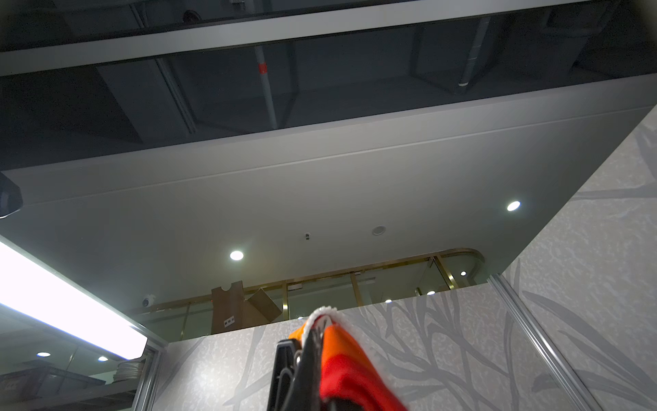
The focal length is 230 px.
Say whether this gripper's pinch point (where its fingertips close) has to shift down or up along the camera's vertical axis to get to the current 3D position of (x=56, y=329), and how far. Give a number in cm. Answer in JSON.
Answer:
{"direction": "down", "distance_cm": 15.3}

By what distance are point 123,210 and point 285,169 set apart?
1206mm

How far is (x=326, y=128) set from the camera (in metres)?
1.501

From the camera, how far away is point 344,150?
1621 mm

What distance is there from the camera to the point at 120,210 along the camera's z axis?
5.438 ft

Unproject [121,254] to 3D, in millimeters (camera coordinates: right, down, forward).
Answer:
(-1677, 376, 1956)

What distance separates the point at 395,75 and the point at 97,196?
263.6 centimetres

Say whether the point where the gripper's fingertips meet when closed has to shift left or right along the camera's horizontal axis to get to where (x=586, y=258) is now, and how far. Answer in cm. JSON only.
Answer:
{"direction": "right", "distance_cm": 57.1}

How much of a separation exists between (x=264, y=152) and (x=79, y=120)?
1749 mm

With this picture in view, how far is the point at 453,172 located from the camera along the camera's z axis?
6.334 ft

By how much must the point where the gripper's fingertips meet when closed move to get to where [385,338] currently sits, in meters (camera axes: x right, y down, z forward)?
(0.184, 0.294, 0.556)

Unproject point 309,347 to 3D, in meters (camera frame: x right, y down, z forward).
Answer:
(-0.004, 0.044, 0.077)

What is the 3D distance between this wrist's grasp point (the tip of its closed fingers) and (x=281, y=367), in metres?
0.049

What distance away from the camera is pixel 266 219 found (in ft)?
6.375

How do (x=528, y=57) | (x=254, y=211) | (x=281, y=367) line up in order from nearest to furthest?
(x=281, y=367) → (x=254, y=211) → (x=528, y=57)

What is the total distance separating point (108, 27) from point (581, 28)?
3124mm

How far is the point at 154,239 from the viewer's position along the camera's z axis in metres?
1.894

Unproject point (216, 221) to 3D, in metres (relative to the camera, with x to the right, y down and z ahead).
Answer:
(-0.836, 0.107, 1.872)

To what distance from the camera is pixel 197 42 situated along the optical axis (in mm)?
1080

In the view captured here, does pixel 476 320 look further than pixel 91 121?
No

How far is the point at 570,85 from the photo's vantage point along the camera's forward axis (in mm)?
1648

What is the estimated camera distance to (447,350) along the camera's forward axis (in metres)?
0.622

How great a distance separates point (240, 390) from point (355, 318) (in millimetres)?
350

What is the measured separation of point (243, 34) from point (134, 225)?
1533 millimetres

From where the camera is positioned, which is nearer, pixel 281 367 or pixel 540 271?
pixel 281 367

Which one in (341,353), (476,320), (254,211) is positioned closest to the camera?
(341,353)

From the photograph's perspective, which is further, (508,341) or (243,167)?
(243,167)
